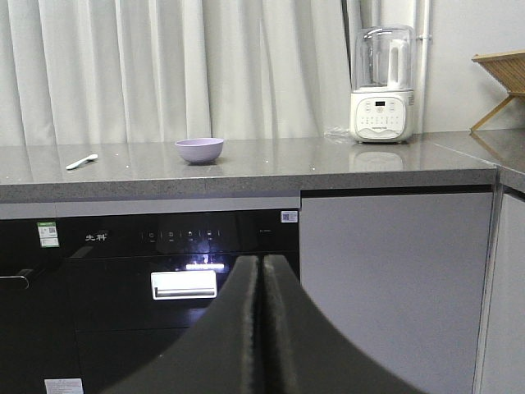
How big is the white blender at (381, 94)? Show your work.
True span ≈ 37.2 cm
Edge pixels: (381, 142), (383, 26)
Span in pixels = sqrt((383 - 381)^2 + (142 - 26)^2) = 116 px
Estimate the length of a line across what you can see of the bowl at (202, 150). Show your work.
True span ≈ 11.1 cm
Edge pixels: (178, 150), (221, 150)
Span in pixels = 221 - 178 = 43 px
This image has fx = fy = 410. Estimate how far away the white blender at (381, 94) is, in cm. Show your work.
Depth = focal length * true span / span in pixels = 410 * 37.2 / 116 = 131.5 cm
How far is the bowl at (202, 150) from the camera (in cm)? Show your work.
Depth = focal length * true span / span in pixels = 410 * 11.1 / 43 = 105.8 cm
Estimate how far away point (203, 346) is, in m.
0.072
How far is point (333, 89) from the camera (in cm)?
154.8
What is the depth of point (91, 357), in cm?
109.0
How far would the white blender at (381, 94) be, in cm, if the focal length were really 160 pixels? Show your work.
Depth = focal length * true span / span in pixels = 160 * 37.2 / 116 = 51.3 cm
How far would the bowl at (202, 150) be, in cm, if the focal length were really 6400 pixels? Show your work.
Depth = focal length * true span / span in pixels = 6400 * 11.1 / 43 = 1652.1 cm
